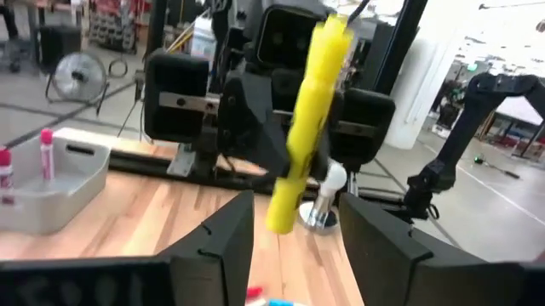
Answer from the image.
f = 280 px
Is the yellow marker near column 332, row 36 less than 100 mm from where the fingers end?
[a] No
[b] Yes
[b] Yes
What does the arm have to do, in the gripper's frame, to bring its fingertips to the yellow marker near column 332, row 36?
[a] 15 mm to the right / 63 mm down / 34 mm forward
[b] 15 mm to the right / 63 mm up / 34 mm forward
[b] 15 mm to the right / 63 mm up / 34 mm forward
